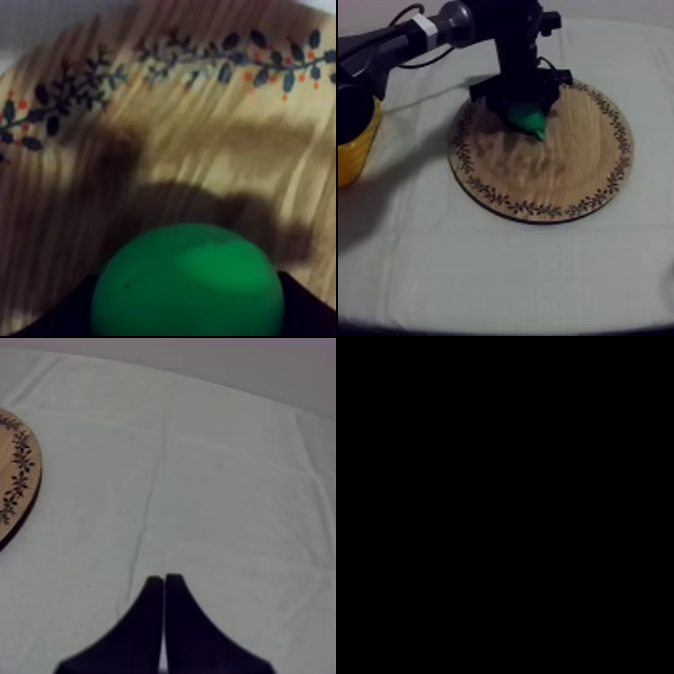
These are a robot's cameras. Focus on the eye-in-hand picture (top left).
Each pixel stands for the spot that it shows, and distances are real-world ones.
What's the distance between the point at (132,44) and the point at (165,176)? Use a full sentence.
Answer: The point at (165,176) lies at a distance from the point at (132,44) of about 0.053 m.
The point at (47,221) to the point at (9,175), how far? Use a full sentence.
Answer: The segment joining the point at (47,221) and the point at (9,175) has a length of 0.025 m.
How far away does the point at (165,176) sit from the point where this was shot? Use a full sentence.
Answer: The depth at the point at (165,176) is 0.139 m.
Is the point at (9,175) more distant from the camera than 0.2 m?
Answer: no
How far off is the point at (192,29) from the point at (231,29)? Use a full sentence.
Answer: A straight line from the point at (231,29) to the point at (192,29) would be 0.015 m long.
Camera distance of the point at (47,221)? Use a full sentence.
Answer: Measured from the camera, the point at (47,221) is 0.138 m away.
